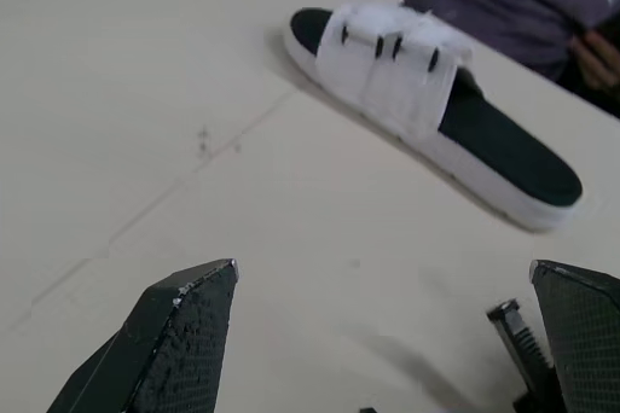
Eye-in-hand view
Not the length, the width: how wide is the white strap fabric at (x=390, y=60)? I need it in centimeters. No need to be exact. 10 cm
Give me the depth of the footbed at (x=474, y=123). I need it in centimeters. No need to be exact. Looks like 37 cm.
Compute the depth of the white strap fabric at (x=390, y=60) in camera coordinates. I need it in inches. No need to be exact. 13 in.
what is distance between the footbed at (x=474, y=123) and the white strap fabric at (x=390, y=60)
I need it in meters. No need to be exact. That's roughly 0.08 m.
